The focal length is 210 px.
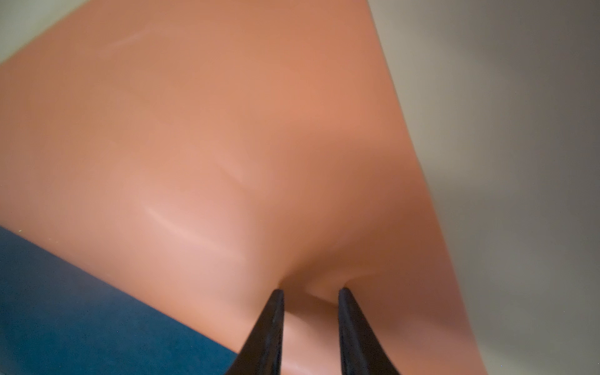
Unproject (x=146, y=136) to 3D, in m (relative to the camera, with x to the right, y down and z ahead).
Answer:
(-0.066, -0.018, 0.088)

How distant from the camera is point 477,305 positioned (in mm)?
89

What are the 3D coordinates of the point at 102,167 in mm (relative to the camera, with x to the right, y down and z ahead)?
(-88, -6, 92)

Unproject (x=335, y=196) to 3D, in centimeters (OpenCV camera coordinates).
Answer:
(1.4, 0.5, 8.8)

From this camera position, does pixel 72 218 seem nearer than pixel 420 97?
No

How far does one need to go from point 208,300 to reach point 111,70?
102 millimetres

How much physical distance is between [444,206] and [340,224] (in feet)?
0.138

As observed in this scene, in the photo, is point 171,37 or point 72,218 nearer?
point 171,37

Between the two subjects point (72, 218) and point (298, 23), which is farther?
point (72, 218)

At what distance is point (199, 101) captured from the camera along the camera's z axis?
84 mm

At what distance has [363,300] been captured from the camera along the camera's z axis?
95mm

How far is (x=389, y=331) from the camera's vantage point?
97mm

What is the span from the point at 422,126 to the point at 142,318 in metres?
0.157

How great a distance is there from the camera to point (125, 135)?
0.089m

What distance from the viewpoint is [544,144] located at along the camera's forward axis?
0.238 feet

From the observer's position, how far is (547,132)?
0.072 meters

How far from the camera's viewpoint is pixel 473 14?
6.8cm

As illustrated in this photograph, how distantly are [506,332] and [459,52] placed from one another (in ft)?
0.356

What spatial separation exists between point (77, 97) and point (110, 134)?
0.019m

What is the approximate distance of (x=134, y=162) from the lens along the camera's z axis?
90 mm

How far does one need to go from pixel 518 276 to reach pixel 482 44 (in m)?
0.083
